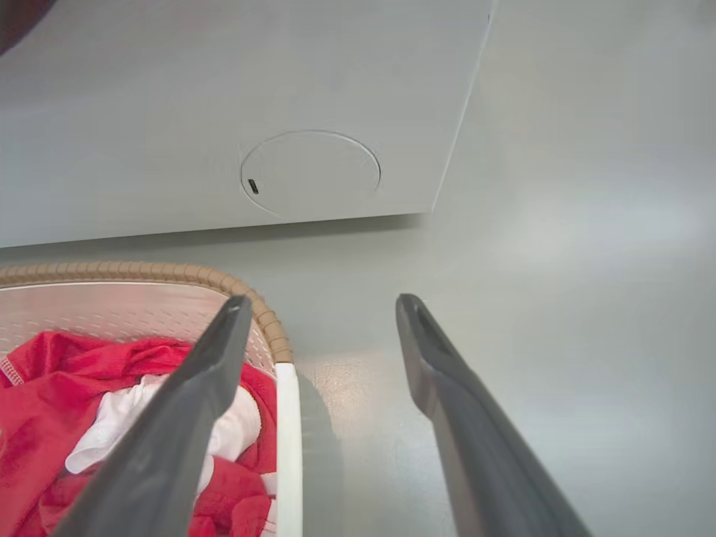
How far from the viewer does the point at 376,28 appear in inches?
6.44

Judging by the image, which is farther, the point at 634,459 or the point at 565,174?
the point at 565,174

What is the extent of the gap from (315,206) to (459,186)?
0.20 metres

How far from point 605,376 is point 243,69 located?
1.118 ft

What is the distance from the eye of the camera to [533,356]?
0.31 metres

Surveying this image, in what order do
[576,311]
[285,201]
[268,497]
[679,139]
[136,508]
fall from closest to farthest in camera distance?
[136,508]
[268,497]
[285,201]
[576,311]
[679,139]

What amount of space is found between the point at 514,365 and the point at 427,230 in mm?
149

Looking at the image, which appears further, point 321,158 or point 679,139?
point 679,139

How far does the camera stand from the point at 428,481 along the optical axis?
10.44 inches

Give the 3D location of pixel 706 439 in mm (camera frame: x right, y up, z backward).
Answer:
(272, -133, -277)

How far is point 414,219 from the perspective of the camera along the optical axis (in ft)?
1.24

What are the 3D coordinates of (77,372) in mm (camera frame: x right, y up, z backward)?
(-187, -69, -226)

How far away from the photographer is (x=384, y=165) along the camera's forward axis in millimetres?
237

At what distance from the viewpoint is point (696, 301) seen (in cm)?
33.3

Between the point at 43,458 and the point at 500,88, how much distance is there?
1.832ft

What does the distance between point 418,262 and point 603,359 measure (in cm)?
17.6

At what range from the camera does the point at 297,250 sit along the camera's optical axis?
36.5 centimetres

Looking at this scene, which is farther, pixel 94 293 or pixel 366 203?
pixel 366 203

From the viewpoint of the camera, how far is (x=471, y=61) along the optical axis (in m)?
0.18

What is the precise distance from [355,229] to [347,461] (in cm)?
21.5

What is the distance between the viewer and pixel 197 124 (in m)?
0.20

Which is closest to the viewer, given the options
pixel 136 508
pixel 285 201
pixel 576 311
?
pixel 136 508

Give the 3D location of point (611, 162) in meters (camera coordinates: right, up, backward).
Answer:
(0.273, 0.113, -0.412)
